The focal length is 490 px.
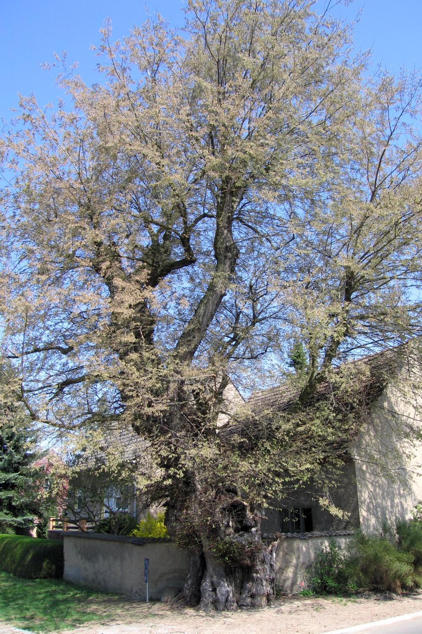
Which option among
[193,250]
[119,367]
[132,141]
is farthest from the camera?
[193,250]

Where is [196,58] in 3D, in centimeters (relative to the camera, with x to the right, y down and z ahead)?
(-38, -666, 1267)

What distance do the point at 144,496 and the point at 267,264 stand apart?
6640 mm

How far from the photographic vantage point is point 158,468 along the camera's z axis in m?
9.95

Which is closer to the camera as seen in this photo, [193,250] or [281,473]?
[281,473]

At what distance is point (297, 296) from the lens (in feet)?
31.9

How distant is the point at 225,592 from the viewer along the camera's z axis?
34.0 ft

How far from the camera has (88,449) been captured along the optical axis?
30.5 feet

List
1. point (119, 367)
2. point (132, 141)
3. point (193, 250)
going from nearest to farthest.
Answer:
point (119, 367) → point (132, 141) → point (193, 250)

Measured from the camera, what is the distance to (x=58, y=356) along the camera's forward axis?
39.7ft

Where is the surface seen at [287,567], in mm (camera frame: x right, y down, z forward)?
(1794, 5881, 11555)

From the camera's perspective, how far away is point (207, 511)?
1046 cm

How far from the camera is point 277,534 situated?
37.4 feet

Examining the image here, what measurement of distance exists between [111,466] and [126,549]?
16.5 feet

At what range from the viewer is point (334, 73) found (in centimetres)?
1245

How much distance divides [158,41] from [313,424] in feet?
33.7

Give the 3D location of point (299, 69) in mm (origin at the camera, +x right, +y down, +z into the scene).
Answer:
(2196, -6161, 12250)

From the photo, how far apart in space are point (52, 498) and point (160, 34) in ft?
47.9

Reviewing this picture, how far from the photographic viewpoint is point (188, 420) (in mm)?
10852

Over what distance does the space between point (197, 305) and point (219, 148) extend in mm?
4014

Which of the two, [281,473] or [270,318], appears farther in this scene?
[270,318]

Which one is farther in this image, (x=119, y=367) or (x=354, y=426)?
(x=354, y=426)

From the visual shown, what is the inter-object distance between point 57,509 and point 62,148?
42.2 ft
